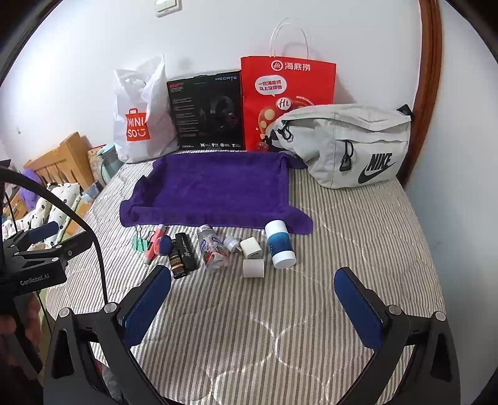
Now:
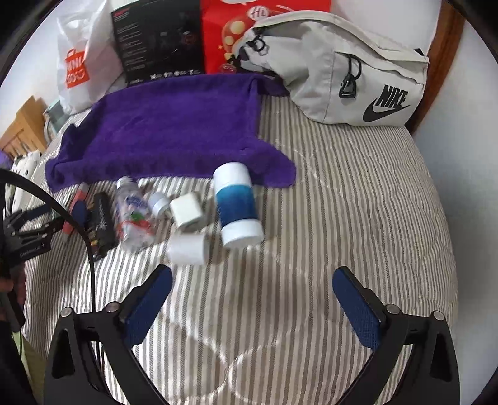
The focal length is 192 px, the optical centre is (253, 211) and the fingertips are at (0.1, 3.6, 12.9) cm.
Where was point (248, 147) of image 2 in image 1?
[284, 211]
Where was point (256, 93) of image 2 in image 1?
[285, 171]
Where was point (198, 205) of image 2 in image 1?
[258, 244]
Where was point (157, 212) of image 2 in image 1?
[231, 247]
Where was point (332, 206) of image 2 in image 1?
[335, 243]
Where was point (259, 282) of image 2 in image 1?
[293, 287]
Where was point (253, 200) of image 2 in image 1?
[289, 241]
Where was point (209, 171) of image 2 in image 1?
[261, 225]
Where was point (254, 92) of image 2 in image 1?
[284, 169]
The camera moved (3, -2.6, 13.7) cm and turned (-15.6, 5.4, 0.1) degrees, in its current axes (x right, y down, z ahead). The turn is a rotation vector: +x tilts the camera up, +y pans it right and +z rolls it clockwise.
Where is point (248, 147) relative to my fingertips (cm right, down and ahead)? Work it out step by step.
Match in image 1: (284, 211)
Lens distortion: too large to triangulate
Depth by eye ≈ 18.2 cm
Right of the camera ≈ -0.4 cm
Down from the camera ≈ -6.3 cm
Offset = (right, down, depth) - fingertips = (-0.4, -6.3, 18.2) - (0.1, 3.6, 12.9) = (-0.5, -9.9, 5.3) cm
Would closing now pinch that exact spot? no
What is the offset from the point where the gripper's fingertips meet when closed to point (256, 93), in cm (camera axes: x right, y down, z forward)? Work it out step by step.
Match in image 1: (285, 171)
Lens distortion: too large to triangulate
Depth by eye ≈ 24.3 cm
Right of the camera ≈ 0.5 cm
Down from the camera ≈ -17.3 cm
Offset = (right, down, depth) - fingertips = (0.5, -17.3, 24.3) - (0.1, 3.6, 12.9) = (0.4, -20.9, 11.4) cm
Would closing now pinch that exact spot? no
